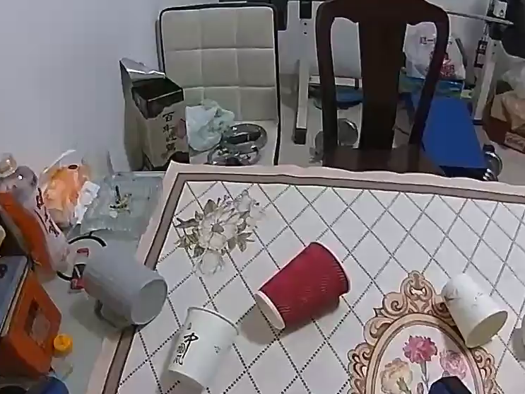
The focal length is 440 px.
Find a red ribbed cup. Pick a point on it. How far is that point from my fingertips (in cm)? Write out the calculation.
Where the fingertips would meet: pixel (244, 365), depth ≈ 13.1 cm
Red ribbed cup: pixel (303, 294), depth ≈ 56.5 cm
Ahead = object depth − fingertip depth = 56.5 − 13.1 = 43.4 cm
Right of the fingertips ≈ 7.6 cm
Down from the fingertips ≈ 2.0 cm
Distance = √(ahead² + right² + down²) = √(43.4² + 7.6² + 2.0²) = 44.1 cm
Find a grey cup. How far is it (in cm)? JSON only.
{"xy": [126, 286], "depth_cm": 57.3}
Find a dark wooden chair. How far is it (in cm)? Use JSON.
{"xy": [377, 77], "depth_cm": 124.8}
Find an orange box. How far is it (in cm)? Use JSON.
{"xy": [24, 321], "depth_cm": 52.6}
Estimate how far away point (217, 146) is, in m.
1.400
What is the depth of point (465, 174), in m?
1.629
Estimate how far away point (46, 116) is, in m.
0.823
